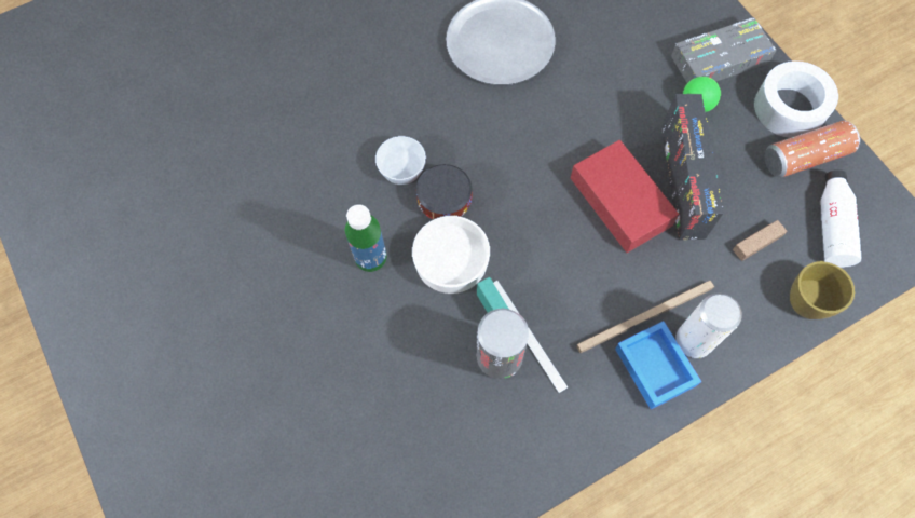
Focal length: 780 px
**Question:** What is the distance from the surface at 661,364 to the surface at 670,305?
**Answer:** 8.8 centimeters.

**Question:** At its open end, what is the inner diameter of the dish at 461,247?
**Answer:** 10.7 centimeters.

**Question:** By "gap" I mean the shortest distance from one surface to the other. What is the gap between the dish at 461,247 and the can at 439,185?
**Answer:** 0.6 centimeters.

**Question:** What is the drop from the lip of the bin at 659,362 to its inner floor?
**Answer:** 2.0 centimeters.

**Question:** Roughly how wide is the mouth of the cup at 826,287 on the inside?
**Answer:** 7.1 centimeters.

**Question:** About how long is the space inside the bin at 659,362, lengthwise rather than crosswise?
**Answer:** 8.2 centimeters.

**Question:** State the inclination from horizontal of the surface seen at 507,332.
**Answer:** 0°.

